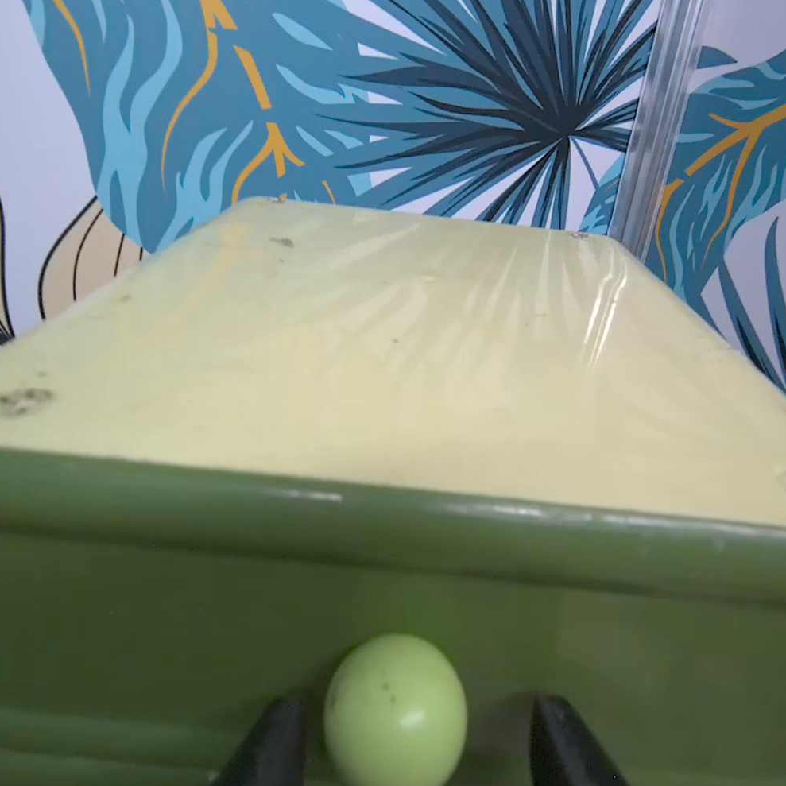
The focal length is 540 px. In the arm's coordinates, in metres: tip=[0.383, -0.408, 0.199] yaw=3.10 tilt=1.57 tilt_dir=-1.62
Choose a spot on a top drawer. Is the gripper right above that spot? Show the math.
Top drawer: pixel (396, 594)
Spot straight below the gripper: (414, 718)
Gap right in the picture: about -0.005 m
Gap up in the picture: about 0.003 m
Picture right, in the arm's axes = (cos(yaw), sin(yaw)) = (cos(3.10), sin(3.10)) = (-0.999, 0.042)
Picture up, in the arm's axes = (-sin(yaw), cos(yaw)) = (-0.042, -0.999)
Move = gap right * picture right + gap up * picture up = -0.005 * (-0.999, 0.042) + 0.003 * (-0.042, -0.999) = (0.005, -0.003) m
Target = tip + move = (0.383, -0.408) + (0.005, -0.003) = (0.388, -0.411) m
Distance to move = sqrt(0.005^2 + (-0.003)^2) = 0.006 m
Lined up (within 0.02 m)? 0.006 < 0.02, so yes
